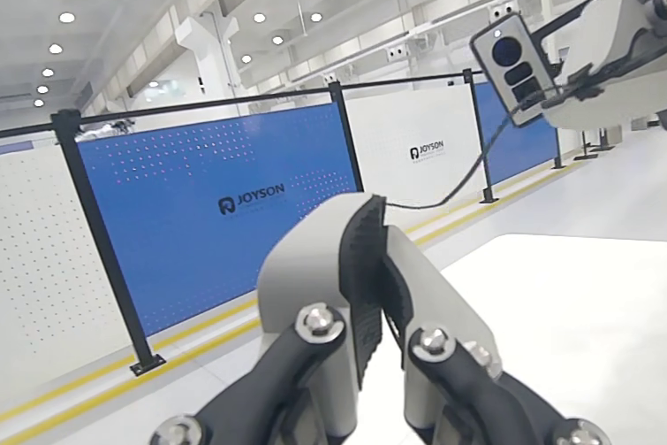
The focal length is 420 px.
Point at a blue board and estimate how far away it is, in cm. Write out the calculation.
Location: (197, 203)
Endpoints: (112, 240), (348, 157)
Apparent span = √((348 - 112)² + (240 - 157)²) = 250 px
True span ≈ 135.1 cm
Distance = focal length × true span / apparent span = 420 × 135.1 / 250 = 227.0 cm
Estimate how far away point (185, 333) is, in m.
2.10
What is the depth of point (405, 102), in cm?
297.3
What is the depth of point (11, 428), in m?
1.57
